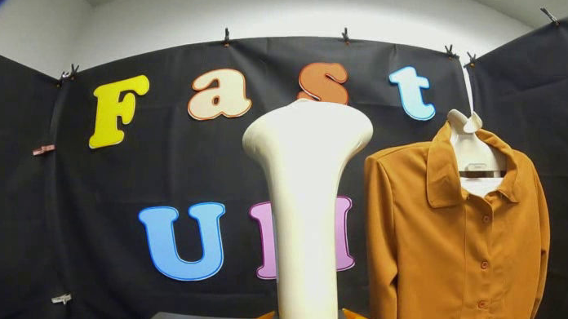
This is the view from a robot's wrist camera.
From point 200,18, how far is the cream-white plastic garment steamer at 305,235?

1.324 m

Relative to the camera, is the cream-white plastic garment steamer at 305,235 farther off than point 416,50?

no

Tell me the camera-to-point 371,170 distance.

0.432 m

